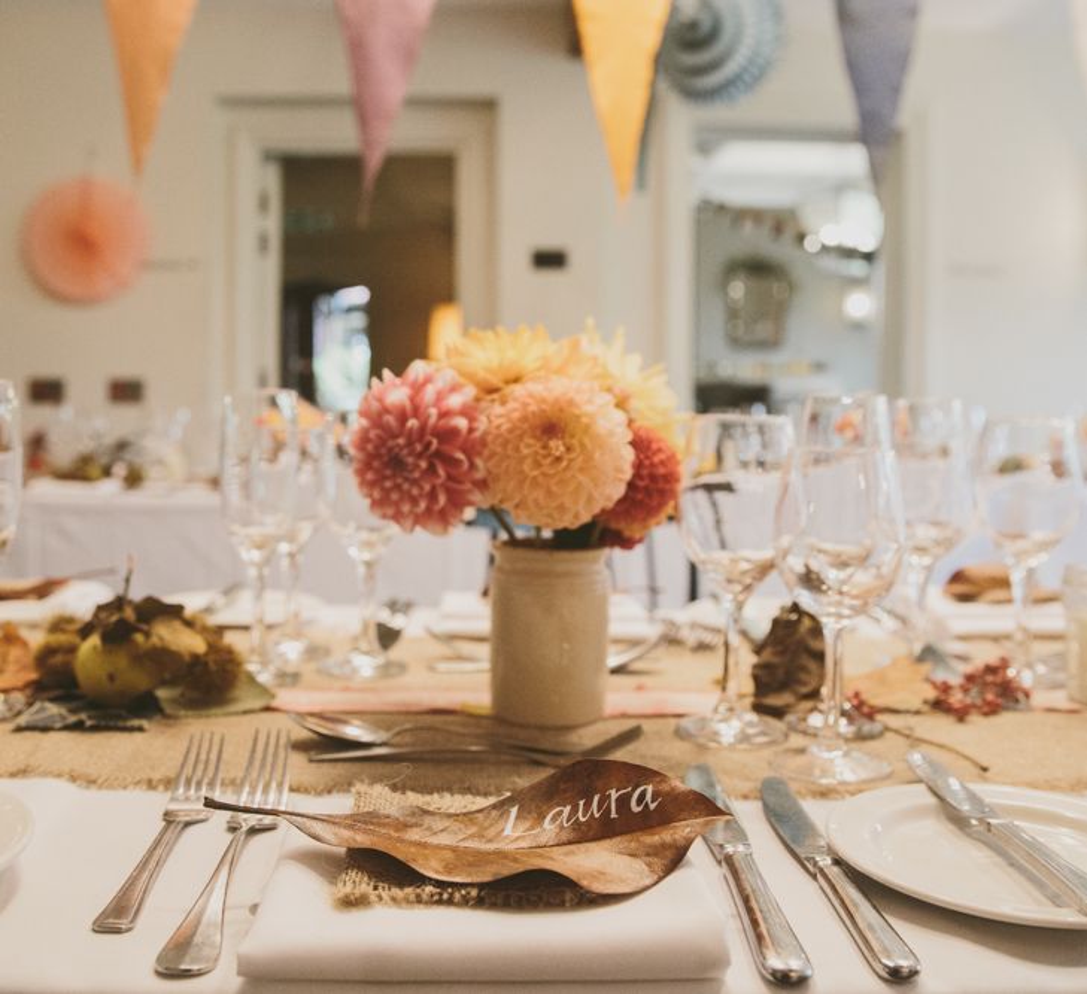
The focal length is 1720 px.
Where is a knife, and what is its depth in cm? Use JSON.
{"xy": [750, 890], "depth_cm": 71.1}
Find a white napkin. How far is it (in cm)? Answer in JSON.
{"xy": [483, 935], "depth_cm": 65.4}
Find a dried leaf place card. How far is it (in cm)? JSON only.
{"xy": [539, 827], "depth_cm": 73.8}
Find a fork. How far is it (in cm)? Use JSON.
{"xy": [212, 899], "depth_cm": 69.7}
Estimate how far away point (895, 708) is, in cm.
105.6
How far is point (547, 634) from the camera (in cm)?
101.1
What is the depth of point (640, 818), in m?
0.73
